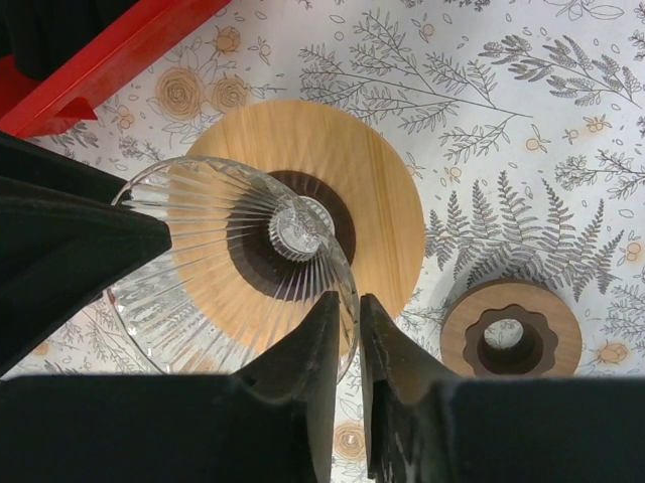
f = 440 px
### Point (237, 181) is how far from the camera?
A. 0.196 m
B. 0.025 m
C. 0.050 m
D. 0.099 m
A

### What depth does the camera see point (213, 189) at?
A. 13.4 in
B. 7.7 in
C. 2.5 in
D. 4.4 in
B

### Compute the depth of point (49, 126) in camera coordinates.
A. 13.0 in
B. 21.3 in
A

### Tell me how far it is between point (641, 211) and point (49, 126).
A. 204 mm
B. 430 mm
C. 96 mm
B

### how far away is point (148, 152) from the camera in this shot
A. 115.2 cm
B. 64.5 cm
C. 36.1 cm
C

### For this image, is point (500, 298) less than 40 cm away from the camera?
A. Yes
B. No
A

